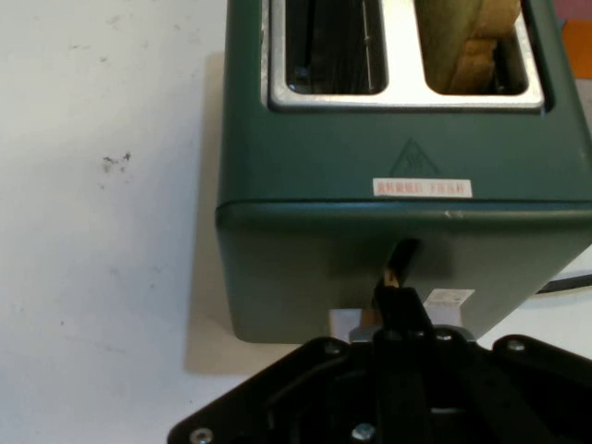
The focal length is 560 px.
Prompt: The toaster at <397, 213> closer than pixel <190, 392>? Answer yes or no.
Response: Yes.

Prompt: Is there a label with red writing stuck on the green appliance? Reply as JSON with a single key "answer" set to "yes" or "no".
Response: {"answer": "yes"}

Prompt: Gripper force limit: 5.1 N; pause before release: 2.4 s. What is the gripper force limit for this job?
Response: The gripper force limit is 5.1 N.

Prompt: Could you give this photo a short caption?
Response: Gripper at a green toaster

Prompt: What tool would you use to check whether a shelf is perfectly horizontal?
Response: A spirit level

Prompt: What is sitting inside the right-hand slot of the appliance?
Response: A piece of bread

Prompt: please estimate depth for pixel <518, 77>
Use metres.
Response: 0.201

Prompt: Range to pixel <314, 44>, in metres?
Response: 0.319

